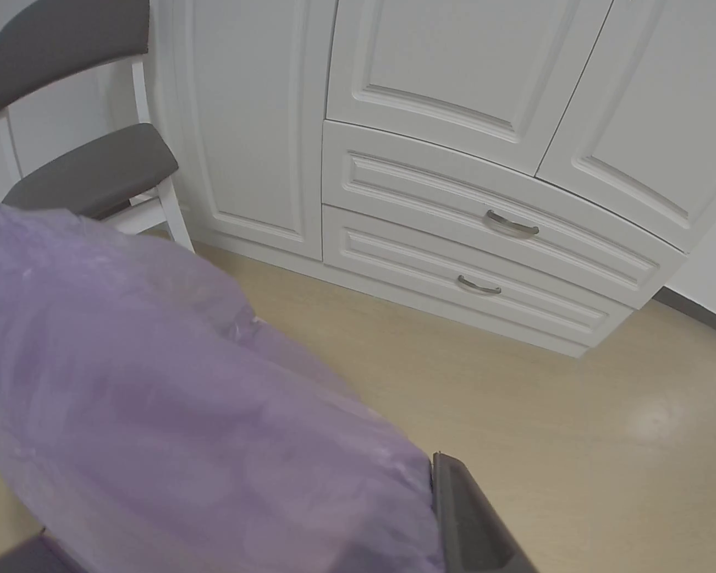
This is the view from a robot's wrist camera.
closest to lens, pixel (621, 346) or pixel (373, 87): Pixel (373, 87).
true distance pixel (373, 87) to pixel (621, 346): 1.081 m.
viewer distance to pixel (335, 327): 0.733 m.
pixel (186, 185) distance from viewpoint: 0.760 m.
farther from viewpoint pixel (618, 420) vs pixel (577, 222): Pixel (618, 420).
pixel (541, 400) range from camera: 0.588 m.
